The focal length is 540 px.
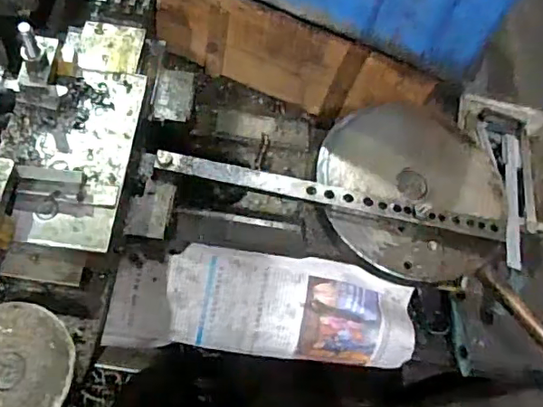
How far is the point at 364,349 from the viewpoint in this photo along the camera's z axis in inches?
23.89

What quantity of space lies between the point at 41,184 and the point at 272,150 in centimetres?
25.8

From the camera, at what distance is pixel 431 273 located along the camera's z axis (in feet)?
1.705

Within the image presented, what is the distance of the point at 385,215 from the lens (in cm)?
52.2

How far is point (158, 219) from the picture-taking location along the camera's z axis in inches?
19.38

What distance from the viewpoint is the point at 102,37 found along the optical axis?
54.9 centimetres

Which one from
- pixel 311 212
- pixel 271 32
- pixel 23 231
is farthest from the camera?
pixel 271 32

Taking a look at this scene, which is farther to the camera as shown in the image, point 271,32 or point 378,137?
point 271,32

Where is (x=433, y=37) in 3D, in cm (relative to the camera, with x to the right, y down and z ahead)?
(15.9, -16.7, 54.0)

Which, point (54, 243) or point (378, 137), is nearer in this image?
point (54, 243)

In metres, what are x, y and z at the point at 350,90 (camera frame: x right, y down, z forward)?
(0.094, -0.140, 0.662)

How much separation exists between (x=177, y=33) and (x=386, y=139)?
0.322 metres

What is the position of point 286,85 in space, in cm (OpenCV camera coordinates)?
(1.7, -16.1, 71.5)

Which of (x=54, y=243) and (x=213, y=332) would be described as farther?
(x=213, y=332)

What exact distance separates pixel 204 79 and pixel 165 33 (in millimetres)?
82

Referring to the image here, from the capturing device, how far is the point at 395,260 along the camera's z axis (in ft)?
1.718

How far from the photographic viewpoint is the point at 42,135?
0.447 m

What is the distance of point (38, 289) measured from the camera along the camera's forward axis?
0.445 meters

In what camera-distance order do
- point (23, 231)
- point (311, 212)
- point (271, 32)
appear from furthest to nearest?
point (271, 32) > point (311, 212) > point (23, 231)

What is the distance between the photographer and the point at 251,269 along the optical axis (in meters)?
0.598

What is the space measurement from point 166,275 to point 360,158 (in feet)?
0.802

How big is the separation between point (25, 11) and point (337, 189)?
1.461 feet

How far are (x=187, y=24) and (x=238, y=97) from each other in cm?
12.3
